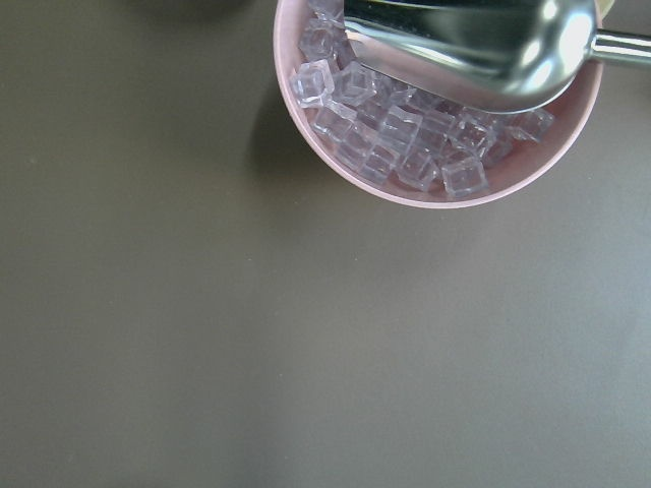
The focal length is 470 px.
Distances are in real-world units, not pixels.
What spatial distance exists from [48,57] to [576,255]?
446 mm

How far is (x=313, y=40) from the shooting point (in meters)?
0.317

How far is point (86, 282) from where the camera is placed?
0.363m

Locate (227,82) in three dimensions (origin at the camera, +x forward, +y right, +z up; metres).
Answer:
(0.371, -0.078, 0.126)

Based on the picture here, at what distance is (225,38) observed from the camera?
37.1 centimetres

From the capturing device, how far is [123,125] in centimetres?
36.7

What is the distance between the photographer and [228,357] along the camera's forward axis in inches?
14.46

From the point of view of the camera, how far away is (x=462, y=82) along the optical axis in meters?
0.284

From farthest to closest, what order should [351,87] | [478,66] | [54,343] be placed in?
1. [54,343]
2. [351,87]
3. [478,66]

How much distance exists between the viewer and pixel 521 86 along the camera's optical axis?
0.904ft

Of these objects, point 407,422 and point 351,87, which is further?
point 407,422

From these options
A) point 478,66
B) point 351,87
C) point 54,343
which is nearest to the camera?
point 478,66

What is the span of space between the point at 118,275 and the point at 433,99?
0.877 feet

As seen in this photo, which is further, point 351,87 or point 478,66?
point 351,87

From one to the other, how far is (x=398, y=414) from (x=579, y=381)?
0.149 metres

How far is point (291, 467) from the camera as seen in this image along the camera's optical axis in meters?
0.368

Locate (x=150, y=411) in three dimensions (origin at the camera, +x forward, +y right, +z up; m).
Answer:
(0.364, -0.137, -0.131)

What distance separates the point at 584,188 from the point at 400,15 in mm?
216

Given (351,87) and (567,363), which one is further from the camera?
(567,363)

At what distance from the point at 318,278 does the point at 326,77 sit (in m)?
0.150

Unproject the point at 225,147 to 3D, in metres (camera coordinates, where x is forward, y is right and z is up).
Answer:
(0.370, -0.080, 0.074)

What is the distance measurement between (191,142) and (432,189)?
7.45 inches

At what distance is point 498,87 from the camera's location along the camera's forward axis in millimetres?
278
